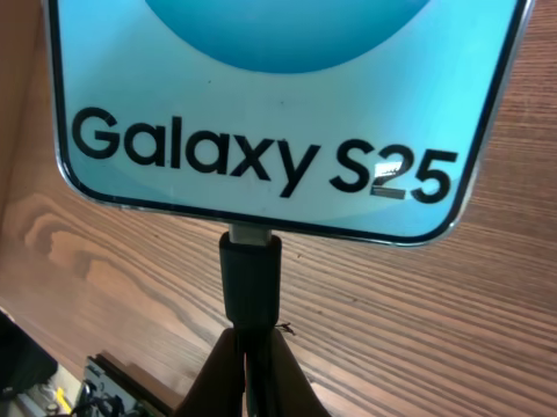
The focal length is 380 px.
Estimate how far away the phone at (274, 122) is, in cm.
6.3
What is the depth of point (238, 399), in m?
0.066
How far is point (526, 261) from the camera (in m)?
0.250
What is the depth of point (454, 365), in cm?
26.9
